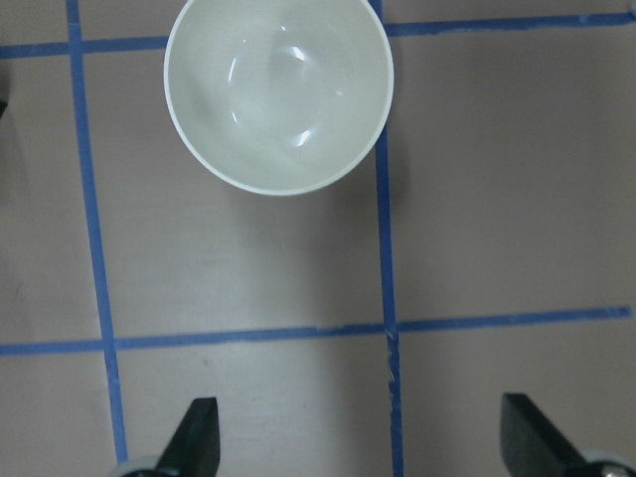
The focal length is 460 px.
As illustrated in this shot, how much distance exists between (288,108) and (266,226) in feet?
0.319

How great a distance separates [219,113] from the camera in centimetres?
36.1

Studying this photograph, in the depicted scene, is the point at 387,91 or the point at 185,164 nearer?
the point at 387,91

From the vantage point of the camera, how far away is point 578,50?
1.217 ft

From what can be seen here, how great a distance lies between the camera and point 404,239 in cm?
38.8

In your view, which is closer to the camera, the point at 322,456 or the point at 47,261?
the point at 47,261

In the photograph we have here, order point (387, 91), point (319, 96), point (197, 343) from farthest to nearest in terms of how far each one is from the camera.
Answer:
1. point (197, 343)
2. point (319, 96)
3. point (387, 91)

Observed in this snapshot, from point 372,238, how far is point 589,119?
20.3cm

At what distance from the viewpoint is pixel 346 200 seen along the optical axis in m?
0.385

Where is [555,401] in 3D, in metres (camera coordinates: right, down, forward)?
(0.207, 0.143, 0.407)

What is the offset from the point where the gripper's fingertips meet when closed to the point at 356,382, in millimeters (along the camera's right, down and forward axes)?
(19, 66, 242)

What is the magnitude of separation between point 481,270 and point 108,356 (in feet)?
1.073

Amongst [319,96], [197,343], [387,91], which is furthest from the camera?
[197,343]

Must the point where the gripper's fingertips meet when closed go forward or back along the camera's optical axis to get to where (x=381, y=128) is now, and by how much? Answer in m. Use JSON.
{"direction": "forward", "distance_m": 0.146}

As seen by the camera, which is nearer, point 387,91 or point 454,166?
point 387,91

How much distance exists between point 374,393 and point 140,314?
0.696ft

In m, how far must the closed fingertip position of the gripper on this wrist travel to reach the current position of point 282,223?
0.241

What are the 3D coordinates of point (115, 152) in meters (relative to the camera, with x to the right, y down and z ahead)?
(-0.167, -0.072, 0.376)

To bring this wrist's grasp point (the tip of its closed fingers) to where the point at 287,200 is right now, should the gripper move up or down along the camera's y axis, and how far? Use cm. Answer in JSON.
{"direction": "up", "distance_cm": 9.1}

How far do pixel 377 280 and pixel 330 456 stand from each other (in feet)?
0.538

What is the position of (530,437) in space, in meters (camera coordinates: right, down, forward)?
(0.056, 0.053, 0.124)

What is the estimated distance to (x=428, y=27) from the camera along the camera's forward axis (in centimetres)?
36.7

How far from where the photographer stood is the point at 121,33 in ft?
1.195

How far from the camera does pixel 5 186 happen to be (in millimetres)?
377

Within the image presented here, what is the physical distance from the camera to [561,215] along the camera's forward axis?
1.268 feet

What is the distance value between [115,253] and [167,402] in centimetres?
13.7

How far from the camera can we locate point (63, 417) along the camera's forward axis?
401 mm
